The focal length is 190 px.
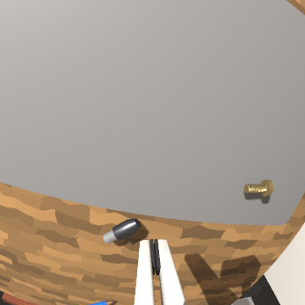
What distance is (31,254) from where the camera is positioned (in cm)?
16.8

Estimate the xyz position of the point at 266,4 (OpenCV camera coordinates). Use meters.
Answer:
(0.099, -0.122, 0.108)

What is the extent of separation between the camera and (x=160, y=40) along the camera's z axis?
114 mm

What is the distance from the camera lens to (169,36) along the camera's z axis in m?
0.113

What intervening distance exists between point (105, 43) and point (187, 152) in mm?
97

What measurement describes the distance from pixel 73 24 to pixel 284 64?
168 mm

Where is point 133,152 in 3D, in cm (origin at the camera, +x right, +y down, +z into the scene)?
(-1.4, 0.0, 13.9)

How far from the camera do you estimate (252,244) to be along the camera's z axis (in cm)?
19.8

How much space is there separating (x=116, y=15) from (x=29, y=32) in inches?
2.51

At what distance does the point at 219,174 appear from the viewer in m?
0.154

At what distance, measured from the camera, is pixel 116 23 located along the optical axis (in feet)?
0.348

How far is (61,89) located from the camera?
0.117 meters

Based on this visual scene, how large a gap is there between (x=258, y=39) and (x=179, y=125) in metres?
0.098

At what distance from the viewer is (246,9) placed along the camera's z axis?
10.9 cm

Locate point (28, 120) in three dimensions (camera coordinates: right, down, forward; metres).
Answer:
(-0.091, -0.024, 0.120)

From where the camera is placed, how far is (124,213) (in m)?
0.157

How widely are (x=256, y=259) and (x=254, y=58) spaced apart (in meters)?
0.247
